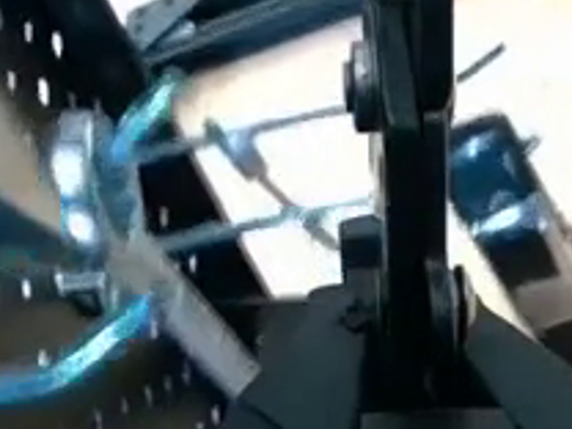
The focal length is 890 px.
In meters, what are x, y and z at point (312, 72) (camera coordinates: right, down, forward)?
(0.016, -0.082, 0.511)

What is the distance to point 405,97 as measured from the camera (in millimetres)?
84

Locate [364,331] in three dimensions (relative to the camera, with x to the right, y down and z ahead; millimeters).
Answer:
(8, 12, 92)

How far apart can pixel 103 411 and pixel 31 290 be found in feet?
0.13

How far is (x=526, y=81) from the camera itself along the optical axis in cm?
43.2

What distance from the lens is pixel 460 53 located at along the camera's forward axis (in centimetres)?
46.8

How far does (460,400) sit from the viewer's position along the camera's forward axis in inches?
3.30

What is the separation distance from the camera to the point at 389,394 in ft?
0.29

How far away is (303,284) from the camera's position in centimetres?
39.4

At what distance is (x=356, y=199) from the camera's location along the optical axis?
1.379ft

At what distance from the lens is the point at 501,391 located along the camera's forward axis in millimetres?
77

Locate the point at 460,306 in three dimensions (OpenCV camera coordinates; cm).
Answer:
(1.8, 0.9, 9.1)

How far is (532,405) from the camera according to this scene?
0.07m
